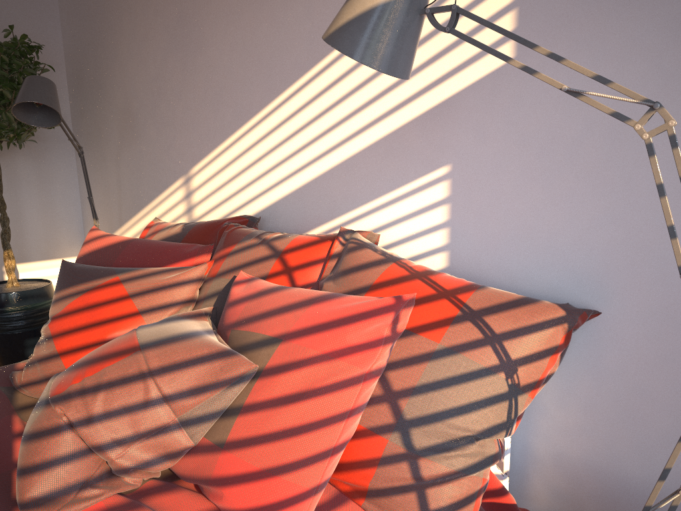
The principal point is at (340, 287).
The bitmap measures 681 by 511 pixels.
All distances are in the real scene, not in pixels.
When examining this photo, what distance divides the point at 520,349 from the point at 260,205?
1.41m

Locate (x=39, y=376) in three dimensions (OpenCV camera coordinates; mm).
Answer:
(-958, 283, 1875)

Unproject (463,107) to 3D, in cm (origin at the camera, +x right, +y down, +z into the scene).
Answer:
(35, -51, 165)

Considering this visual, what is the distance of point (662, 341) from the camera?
136 centimetres

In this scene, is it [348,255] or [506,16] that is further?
[348,255]

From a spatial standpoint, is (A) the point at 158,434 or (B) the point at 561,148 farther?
(B) the point at 561,148

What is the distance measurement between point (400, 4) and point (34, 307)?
9.86 feet

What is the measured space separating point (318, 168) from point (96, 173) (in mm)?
2144

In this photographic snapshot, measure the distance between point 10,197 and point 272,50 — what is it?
2357mm

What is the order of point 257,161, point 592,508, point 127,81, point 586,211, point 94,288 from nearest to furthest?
point 586,211
point 592,508
point 94,288
point 257,161
point 127,81

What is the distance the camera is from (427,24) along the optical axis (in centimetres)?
170

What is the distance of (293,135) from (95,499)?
1.45m

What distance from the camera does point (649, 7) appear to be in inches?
50.1

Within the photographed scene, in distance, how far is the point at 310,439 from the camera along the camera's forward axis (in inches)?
48.9

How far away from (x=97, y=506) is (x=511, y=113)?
54.3 inches

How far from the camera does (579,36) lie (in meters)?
1.39

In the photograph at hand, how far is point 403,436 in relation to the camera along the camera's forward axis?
1.34m

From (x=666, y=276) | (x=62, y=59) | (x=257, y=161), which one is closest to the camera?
(x=666, y=276)

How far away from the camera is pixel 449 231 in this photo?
1.76m

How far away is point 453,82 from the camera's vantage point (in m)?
1.67

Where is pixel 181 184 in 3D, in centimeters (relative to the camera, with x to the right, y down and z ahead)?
(-79, -51, 292)

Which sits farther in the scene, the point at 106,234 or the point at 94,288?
the point at 106,234

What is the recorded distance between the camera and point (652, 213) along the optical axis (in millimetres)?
1333
